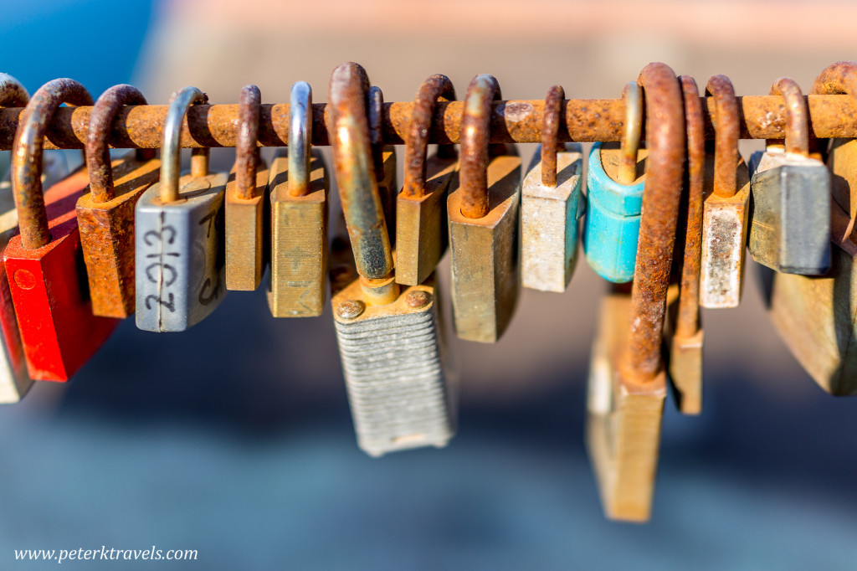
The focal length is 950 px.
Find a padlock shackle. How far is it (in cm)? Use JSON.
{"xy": [655, 219], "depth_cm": 19.7}
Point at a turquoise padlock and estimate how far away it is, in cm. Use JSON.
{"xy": [616, 197], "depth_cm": 20.7}
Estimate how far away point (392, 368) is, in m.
0.24
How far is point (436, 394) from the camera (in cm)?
24.5
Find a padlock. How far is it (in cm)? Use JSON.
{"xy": [638, 324], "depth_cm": 21.7}
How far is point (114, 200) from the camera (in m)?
0.21
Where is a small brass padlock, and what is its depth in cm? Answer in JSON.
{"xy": [483, 223], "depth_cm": 20.7}
